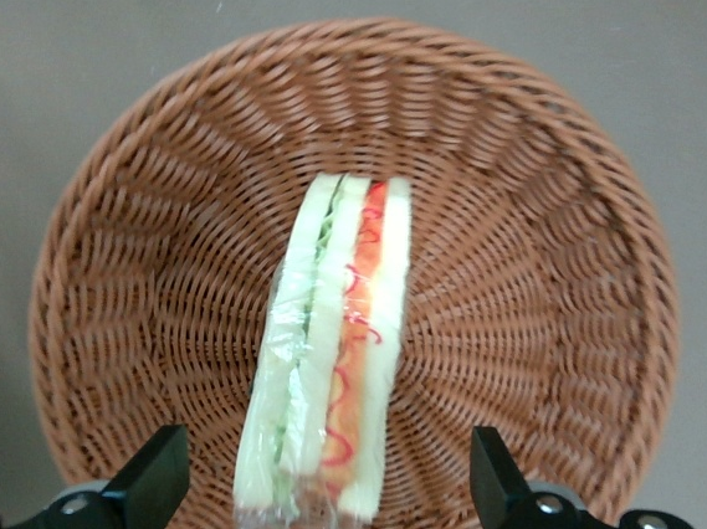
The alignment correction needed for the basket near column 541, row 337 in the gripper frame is 10.7 centimeters right and 0.6 centimeters up.
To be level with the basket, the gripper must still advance 10.1 centimeters.
